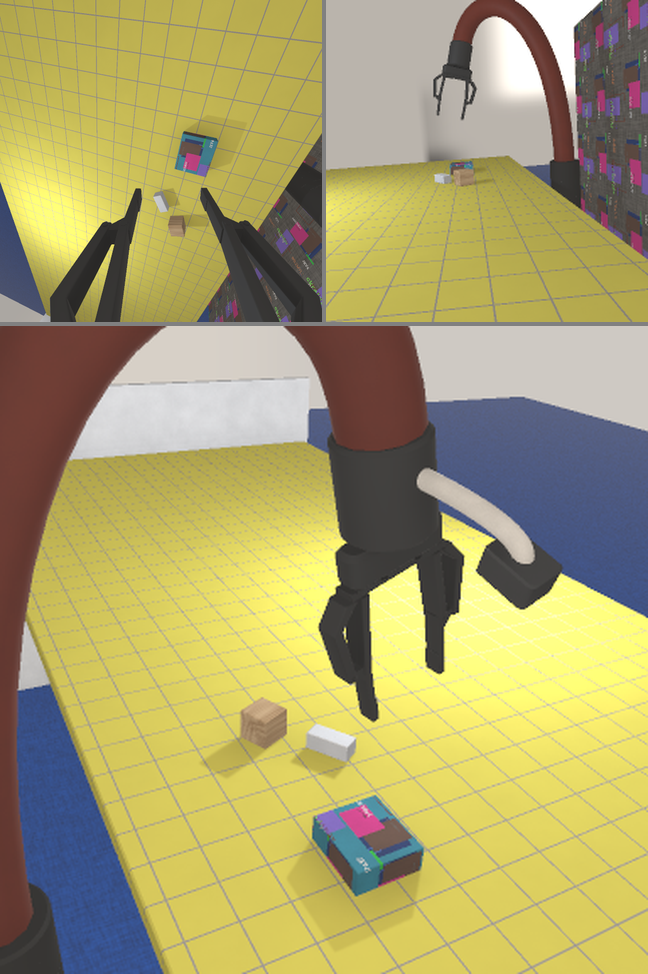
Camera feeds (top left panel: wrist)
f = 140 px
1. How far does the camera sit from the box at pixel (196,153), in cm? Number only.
29.7
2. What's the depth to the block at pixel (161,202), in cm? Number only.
37.6
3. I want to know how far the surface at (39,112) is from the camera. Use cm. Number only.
39.1
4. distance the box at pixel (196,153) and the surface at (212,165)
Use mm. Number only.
59
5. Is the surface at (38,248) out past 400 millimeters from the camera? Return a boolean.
True
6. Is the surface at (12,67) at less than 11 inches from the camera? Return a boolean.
False
